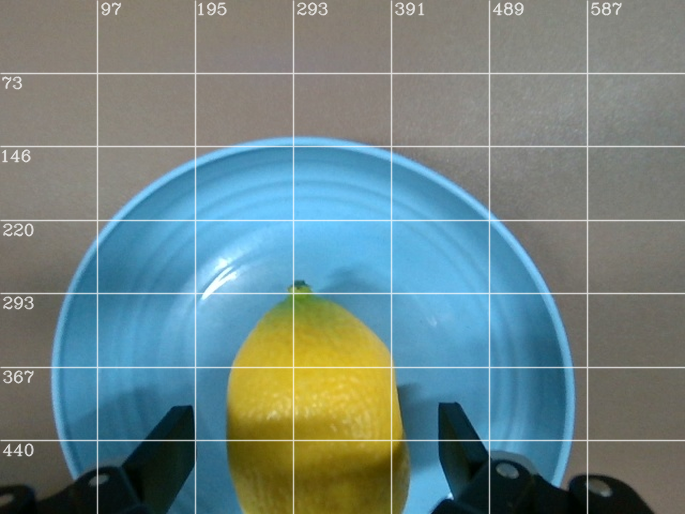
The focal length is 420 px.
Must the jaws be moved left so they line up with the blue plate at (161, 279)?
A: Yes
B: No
A: Yes
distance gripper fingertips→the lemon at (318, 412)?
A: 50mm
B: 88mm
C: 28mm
A: 50mm
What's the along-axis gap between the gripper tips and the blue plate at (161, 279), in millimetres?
11mm
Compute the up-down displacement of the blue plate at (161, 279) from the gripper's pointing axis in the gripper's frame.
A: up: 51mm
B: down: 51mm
A: up: 51mm
